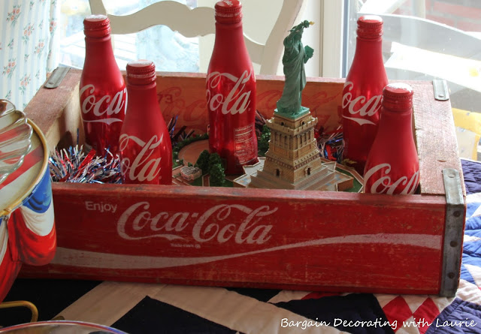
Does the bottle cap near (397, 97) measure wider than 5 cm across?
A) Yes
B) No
B) No
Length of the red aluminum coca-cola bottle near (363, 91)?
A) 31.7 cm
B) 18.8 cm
B) 18.8 cm
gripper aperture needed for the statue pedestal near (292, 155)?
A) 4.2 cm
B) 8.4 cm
B) 8.4 cm
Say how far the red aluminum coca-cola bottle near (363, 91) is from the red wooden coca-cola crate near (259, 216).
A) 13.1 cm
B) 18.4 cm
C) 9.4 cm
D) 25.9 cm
D) 25.9 cm
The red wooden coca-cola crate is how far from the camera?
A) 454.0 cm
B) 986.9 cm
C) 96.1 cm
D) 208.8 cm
C) 96.1 cm
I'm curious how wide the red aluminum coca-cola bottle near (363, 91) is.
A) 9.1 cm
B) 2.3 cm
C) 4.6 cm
C) 4.6 cm
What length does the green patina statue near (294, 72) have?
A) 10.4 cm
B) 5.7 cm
A) 10.4 cm
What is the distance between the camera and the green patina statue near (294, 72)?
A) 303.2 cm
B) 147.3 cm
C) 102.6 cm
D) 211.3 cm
C) 102.6 cm
